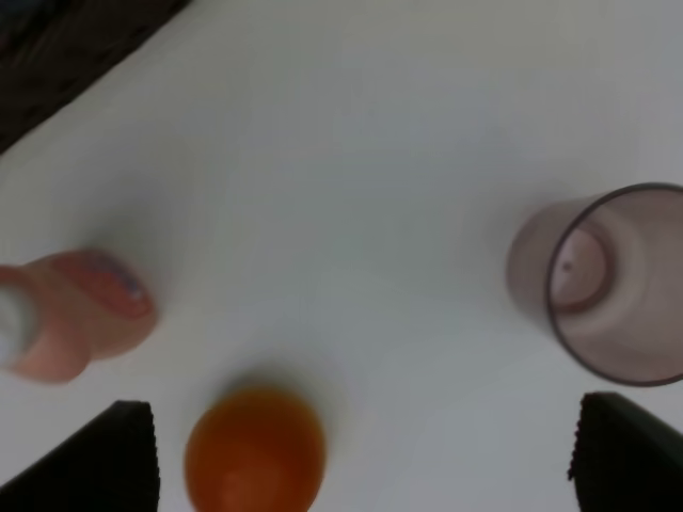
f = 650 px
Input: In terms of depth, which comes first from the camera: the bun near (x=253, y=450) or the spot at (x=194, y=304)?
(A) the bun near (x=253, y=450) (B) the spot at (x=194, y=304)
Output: A
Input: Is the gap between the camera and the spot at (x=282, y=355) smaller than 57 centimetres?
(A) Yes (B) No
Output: A
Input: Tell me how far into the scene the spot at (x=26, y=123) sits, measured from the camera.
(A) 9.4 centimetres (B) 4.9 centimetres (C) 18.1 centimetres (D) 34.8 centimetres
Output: D
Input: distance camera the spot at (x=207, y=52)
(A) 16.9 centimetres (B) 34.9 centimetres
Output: B
